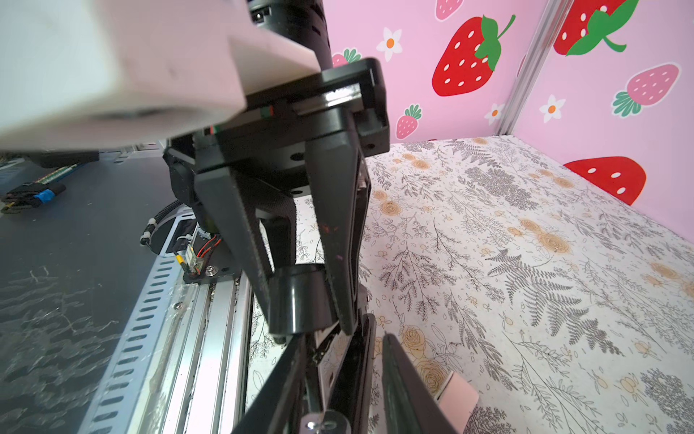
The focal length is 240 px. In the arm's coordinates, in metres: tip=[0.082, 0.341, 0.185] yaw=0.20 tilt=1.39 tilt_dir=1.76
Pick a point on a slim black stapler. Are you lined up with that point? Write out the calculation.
Slim black stapler: pixel (296, 300)
Spot straight below the gripper: (337, 372)
Gap right in the picture ≈ -0.017 m
Gap up in the picture ≈ 0.012 m
Picture right, in the arm's axes = (cos(yaw), sin(yaw)) = (cos(0.20), sin(0.20)) = (0.980, 0.199)
Picture up, in the arm's axes = (-sin(yaw), cos(yaw)) = (-0.199, 0.980)
Move = gap right * picture right + gap up * picture up = -0.017 * (0.980, 0.199) + 0.012 * (-0.199, 0.980) = (-0.019, 0.008) m
Target = tip + move = (0.082, 0.341) + (-0.019, 0.008) = (0.063, 0.349) m
Length of the move = sqrt((-0.019)^2 + 0.008^2) = 0.021 m
Lined up (within 0.02 m)? 0.021 >= 0.02, so no
